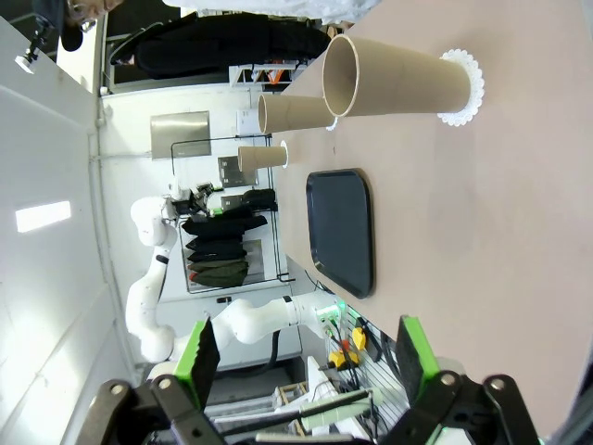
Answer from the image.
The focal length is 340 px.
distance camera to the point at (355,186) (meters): 0.65
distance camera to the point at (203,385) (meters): 0.12
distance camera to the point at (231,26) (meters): 2.05
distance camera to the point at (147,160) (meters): 4.15
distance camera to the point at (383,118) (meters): 0.53
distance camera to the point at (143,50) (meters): 2.02
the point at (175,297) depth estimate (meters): 4.38
